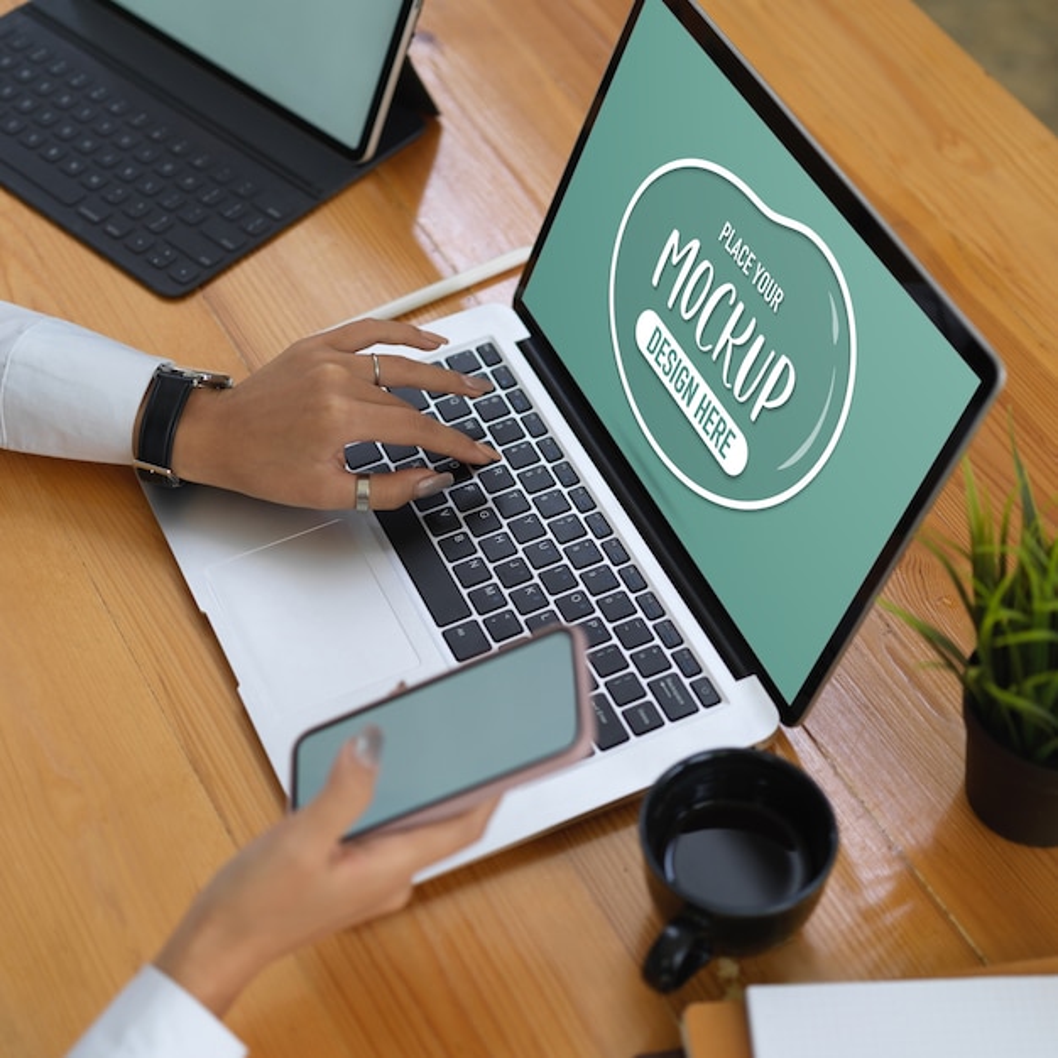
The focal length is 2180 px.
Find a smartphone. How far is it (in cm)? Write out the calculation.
Position in the image: (463, 734)
Endpoints: (291, 801), (585, 683)
Size in pixels = √((585 − 291)² + (801 − 683)²) = 317 px
Actual size ≈ 13.2 cm
Depth = focal length × actual size ÷ size in pixels = 2180 × 13.2 ÷ 317 = 90.8 cm
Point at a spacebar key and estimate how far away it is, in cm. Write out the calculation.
Position in the image: (425, 567)
Endpoints: (391, 511), (457, 619)
Size in pixels = √((457 − 391)² + (619 − 511)²) = 127 px
Actual size ≈ 6.3 cm
Depth = focal length × actual size ÷ size in pixels = 2180 × 6.3 ÷ 127 = 108.1 cm
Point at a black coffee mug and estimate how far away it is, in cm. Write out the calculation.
Position in the image: (732, 857)
Endpoints: (670, 991), (778, 758)
Size in pixels = √((778 − 670)² + (991 − 758)²) = 257 px
Actual size ≈ 11.4 cm
Depth = focal length × actual size ÷ size in pixels = 2180 × 11.4 ÷ 257 = 96.7 cm
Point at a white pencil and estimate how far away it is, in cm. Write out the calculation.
Position in the image: (448, 286)
Endpoints: (338, 325), (531, 249)
Size in pixels = √((531 − 338)² + (325 − 249)²) = 207 px
Actual size ≈ 11.7 cm
Depth = focal length × actual size ÷ size in pixels = 2180 × 11.7 ÷ 207 = 123.2 cm
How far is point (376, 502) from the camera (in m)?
1.098
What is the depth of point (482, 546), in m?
1.098
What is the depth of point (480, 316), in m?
1.200
